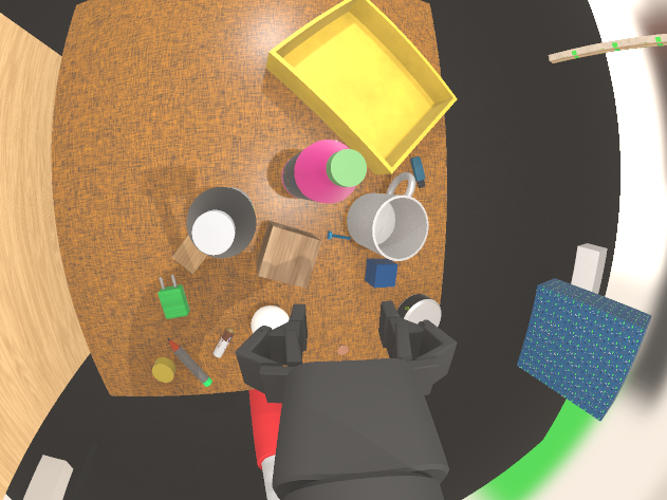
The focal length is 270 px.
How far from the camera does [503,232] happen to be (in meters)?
1.459

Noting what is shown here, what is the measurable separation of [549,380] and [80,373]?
311.7 centimetres

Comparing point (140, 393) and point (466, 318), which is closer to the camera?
point (140, 393)

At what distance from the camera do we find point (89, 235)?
286mm

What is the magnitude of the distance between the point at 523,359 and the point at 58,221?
2.761 metres

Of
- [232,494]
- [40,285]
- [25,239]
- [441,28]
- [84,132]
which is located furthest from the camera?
[232,494]

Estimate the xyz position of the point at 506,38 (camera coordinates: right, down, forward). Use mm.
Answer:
(1170, -1419, 1195)

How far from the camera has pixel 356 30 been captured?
0.334 m

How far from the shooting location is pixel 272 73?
32.0cm

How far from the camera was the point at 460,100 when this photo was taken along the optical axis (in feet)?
3.871

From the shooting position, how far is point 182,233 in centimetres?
33.3

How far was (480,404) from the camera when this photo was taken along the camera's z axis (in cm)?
186.3

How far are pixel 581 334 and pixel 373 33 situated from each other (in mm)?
2166

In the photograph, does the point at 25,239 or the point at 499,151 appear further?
the point at 499,151

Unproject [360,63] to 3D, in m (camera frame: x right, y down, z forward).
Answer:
(0.042, -0.282, 0.350)

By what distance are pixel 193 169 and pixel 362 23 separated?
34.4 centimetres

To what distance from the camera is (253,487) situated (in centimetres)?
135.1
